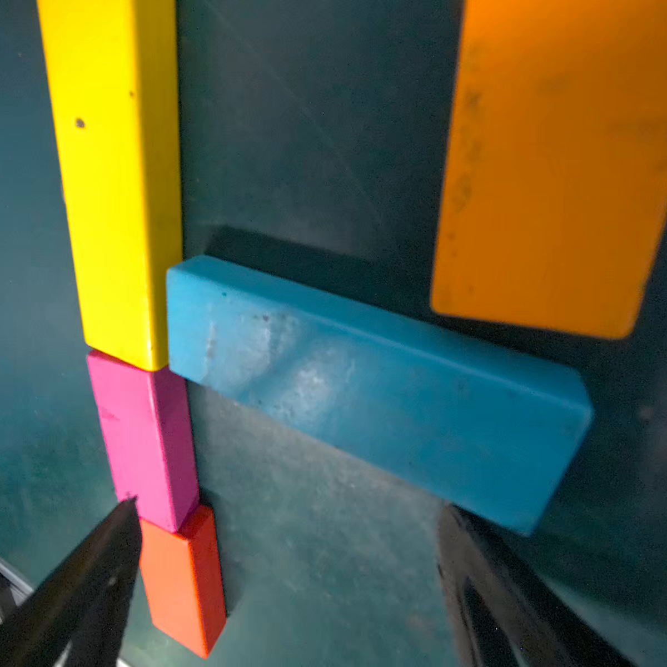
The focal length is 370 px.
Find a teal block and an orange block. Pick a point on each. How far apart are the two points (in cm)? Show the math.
Teal block: at (376, 392), depth ≈ 7.8 cm
Orange block: at (567, 160), depth ≈ 5.4 cm
Offset in the image plane ≈ 4.2 cm
Depth offset = 7.8 - 5.4 = 2.4 cm
Straight-line distance = sqrt(offset in the image plane^2 + depth offset^2) = sqrt(4.2^2 + 2.4^2) = 4.8 cm
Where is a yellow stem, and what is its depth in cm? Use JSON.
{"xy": [116, 173], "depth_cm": 9.3}
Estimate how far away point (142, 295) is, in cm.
10.2
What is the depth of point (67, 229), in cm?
13.0
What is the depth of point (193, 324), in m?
0.10
